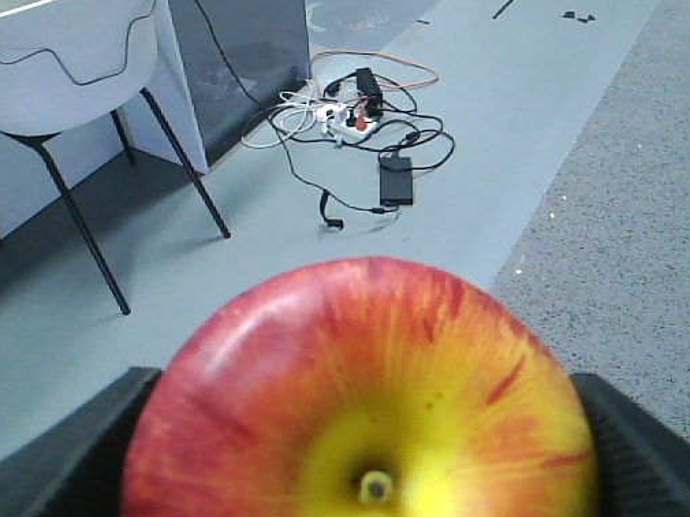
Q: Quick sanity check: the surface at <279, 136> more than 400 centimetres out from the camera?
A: No.
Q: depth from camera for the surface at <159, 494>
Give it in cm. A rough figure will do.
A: 9
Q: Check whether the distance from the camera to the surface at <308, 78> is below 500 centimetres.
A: Yes.
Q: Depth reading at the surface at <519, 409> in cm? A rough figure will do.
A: 10
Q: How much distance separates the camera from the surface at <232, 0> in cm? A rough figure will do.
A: 200
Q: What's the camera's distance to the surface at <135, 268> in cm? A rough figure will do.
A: 184
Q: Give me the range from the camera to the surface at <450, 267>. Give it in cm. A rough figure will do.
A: 178
